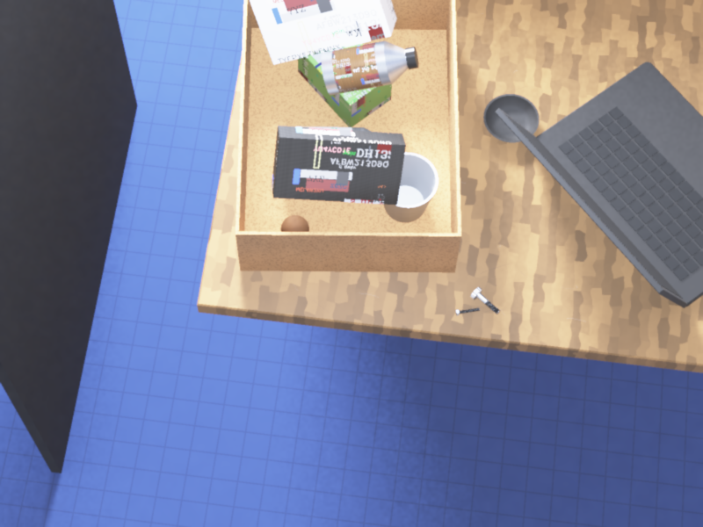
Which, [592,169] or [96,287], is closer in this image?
[592,169]

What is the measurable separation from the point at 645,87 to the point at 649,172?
141 mm

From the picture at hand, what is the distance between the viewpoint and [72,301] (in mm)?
2958

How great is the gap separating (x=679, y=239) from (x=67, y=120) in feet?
3.638

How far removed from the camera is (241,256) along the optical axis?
2161mm

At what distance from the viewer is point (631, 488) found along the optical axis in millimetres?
3042

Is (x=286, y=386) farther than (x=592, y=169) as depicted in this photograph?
Yes

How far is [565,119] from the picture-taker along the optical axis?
229.7 cm

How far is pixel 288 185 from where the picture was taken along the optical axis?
2114mm

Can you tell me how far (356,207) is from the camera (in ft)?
7.366

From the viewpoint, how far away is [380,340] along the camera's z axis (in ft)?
10.371

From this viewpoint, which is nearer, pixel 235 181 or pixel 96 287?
pixel 235 181

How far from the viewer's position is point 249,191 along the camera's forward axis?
225.4 cm

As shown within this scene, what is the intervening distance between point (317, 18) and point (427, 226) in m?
0.329

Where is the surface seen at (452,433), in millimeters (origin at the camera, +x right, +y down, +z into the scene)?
(198, 332, 3084)

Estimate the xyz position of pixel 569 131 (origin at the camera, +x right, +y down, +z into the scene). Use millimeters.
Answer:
(316, -192, 2289)

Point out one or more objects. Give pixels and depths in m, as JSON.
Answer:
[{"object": "box", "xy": [337, 165], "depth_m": 2.106}, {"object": "laptop", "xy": [635, 175], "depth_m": 2.260}]

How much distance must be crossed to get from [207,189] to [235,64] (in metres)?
0.306
